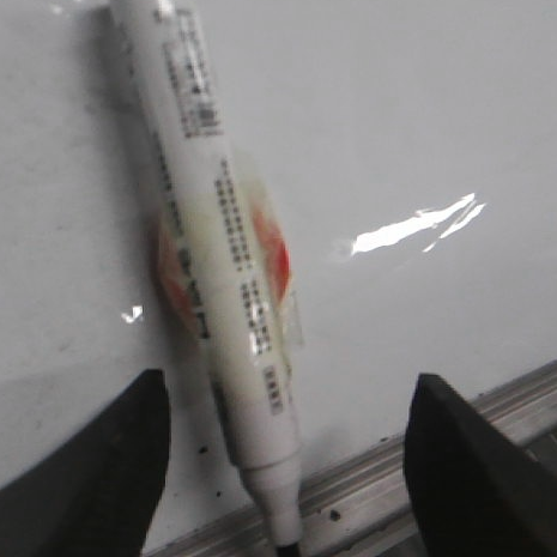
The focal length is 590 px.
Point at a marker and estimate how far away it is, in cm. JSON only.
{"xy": [213, 242], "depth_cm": 10.7}
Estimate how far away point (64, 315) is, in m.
0.12
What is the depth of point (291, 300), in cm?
14.2
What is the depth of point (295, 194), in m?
0.15
